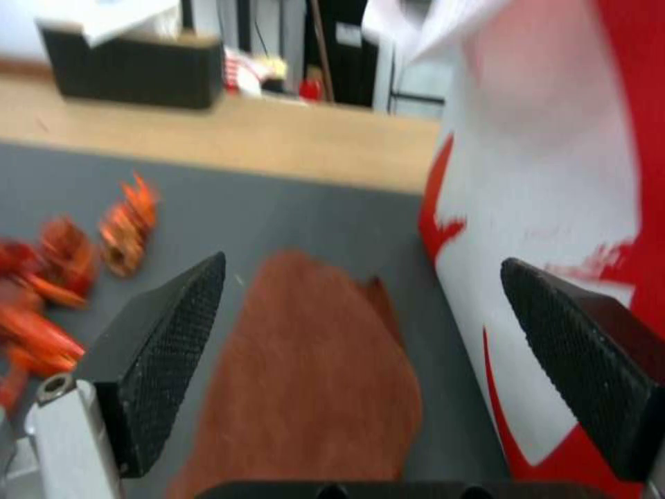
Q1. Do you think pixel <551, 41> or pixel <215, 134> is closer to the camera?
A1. Pixel <551, 41> is closer to the camera.

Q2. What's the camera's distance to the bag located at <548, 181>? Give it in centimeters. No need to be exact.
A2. About 14 cm from the camera.

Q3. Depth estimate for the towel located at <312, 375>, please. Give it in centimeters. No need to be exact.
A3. Maybe 19 cm.

